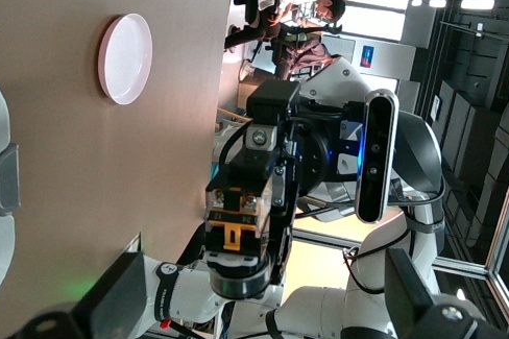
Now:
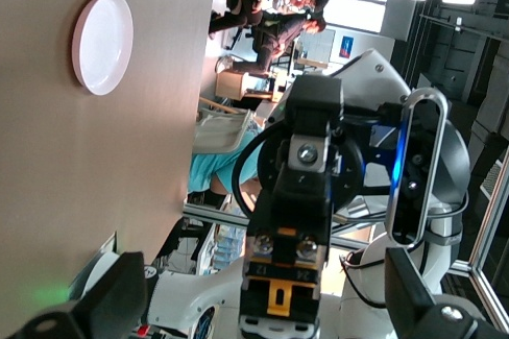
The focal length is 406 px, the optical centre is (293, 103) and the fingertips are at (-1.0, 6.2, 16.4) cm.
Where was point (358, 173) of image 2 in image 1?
[323, 160]
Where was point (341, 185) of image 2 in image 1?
[309, 169]
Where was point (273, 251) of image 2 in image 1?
[224, 202]
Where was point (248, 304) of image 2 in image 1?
[210, 242]
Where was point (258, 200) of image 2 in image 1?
[220, 170]
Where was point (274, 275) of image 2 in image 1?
[226, 219]
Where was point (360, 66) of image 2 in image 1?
[330, 71]
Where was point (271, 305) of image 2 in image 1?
[227, 242]
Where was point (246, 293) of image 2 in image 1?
[209, 234]
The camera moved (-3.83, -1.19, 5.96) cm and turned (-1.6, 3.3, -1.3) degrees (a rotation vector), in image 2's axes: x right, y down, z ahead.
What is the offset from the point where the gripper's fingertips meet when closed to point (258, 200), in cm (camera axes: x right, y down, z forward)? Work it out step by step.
In image 1: (220, 170)
Lens distortion: small
Corrected for the turn = (220, 170) rotated by (1.6, -3.3, 1.3) degrees = (195, 157)
Shift in x = 195 - 258 = -63 px
Pixels from centre = 195 - 293 = -98 px
Depth = (focal length × move right - pixels from centre × move ahead) / shift = (406 × (-3.83) - (-98) × 5.96) / (-63) = (-1554.98 - (-584.08)) / (-63) = -970.9 / (-63) = 15.4 cm
Right of the camera = (x - centre x) × depth / focal length = (258 - 293) × 15.4 / 406 = -1.3 cm
Down from the camera = (y - centre y) × depth / focal length = (200 - 103) × 15.4 / 406 = 3.7 cm
Offset = (right, down, depth) - fingertips = (-1.3, 3.7, 15.4) - (-1.0, 6.2, 16.4) = (-0.3, -2.5, -1.0) cm
Would the fingertips close on that exact spot? no
